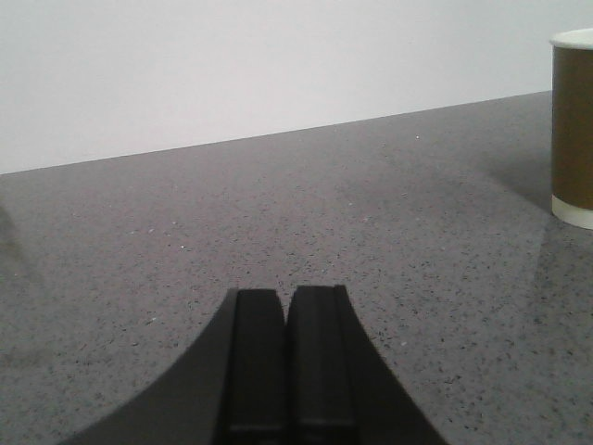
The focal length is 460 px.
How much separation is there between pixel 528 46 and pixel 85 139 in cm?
64.8

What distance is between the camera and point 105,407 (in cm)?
23.5

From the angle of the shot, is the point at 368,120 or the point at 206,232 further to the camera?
the point at 368,120

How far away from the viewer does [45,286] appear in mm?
351

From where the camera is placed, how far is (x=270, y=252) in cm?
35.4

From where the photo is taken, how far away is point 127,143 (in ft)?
2.162

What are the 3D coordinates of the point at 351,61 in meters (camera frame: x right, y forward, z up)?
(0.094, 0.645, 0.200)

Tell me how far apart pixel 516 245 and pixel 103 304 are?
0.292m

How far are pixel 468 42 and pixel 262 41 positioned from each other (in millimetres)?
292

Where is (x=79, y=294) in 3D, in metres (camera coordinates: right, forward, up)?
(-0.150, 0.336, -0.066)

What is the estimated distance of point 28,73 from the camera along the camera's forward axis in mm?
610

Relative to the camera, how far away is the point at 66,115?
0.636 m

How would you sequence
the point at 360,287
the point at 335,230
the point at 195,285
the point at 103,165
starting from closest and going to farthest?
the point at 360,287, the point at 195,285, the point at 335,230, the point at 103,165

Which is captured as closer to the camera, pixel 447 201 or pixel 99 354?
pixel 99 354

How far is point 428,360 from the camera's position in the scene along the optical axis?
0.235m

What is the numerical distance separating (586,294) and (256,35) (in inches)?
19.60

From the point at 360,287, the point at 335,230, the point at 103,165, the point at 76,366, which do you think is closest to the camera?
the point at 76,366

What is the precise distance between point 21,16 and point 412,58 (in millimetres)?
521

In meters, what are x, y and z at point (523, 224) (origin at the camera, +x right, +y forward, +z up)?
(0.181, 0.348, -0.016)

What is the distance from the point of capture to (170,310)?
304 millimetres

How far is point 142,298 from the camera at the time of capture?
321mm

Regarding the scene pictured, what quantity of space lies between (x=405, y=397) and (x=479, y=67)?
0.688 meters

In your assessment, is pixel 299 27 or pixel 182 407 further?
pixel 299 27
